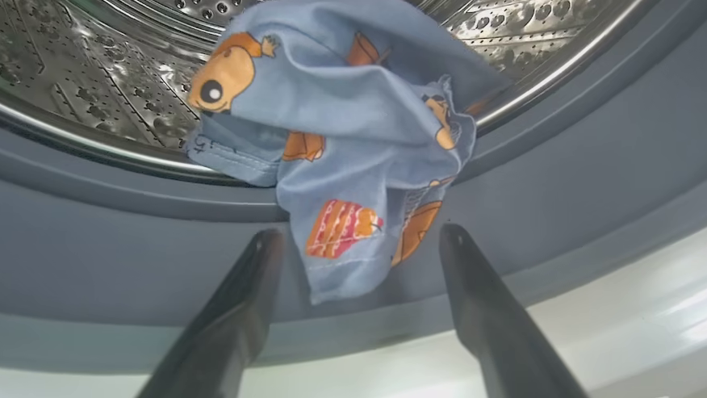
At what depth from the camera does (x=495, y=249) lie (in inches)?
5.08

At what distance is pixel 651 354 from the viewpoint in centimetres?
15.8

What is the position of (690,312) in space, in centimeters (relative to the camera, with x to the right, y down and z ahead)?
(12.7, 4.3, 14.3)

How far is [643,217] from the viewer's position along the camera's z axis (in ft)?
0.35

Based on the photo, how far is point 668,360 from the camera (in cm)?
15.7

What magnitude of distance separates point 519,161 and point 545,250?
1.41 inches

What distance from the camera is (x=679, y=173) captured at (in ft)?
0.34

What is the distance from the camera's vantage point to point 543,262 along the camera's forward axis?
4.68 inches

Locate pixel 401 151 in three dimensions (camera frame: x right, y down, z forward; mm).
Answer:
(15, -14, 121)

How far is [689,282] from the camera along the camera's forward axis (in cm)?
13.2

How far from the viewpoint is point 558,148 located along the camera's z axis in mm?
133
